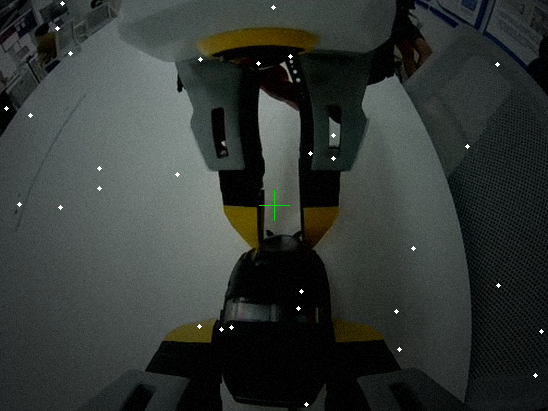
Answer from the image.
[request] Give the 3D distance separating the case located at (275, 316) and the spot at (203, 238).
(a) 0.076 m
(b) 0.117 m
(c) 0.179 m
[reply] b
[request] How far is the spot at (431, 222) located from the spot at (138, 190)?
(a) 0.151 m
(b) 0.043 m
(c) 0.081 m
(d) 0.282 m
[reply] d
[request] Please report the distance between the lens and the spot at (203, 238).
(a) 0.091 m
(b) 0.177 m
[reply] b
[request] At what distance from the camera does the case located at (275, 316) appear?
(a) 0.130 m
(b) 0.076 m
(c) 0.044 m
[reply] b
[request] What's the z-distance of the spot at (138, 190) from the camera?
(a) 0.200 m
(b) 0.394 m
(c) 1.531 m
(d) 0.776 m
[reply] a
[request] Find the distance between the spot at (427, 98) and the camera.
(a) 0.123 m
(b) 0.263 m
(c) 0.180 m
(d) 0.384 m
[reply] b
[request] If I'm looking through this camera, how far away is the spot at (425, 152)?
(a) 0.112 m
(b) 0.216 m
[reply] b
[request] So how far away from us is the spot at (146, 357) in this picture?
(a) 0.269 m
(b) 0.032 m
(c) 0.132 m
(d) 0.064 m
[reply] c
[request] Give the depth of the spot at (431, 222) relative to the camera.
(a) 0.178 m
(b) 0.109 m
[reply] a
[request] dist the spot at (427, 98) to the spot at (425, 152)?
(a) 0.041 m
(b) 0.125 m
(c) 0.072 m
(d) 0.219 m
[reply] b
